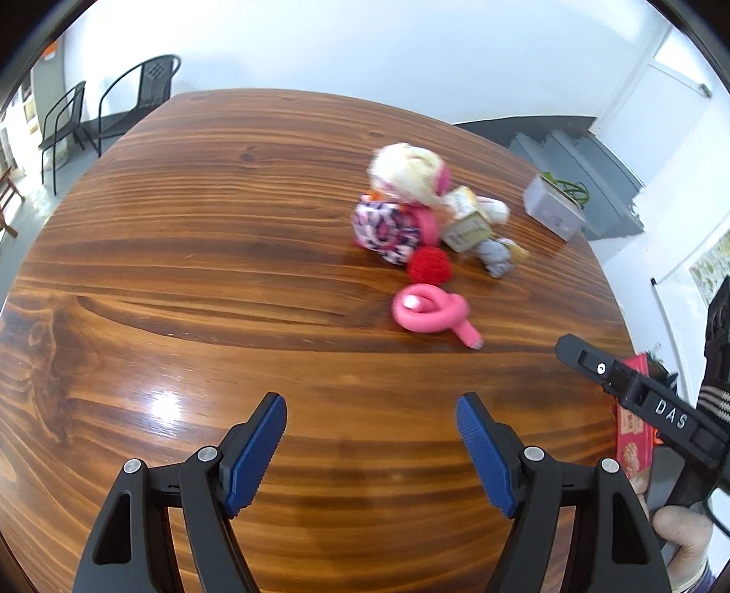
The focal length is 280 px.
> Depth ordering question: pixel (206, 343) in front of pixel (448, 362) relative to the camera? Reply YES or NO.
YES
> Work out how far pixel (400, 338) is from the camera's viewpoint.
I'd say 23.5 cm.
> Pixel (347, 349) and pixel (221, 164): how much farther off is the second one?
Close to 9.7 cm.
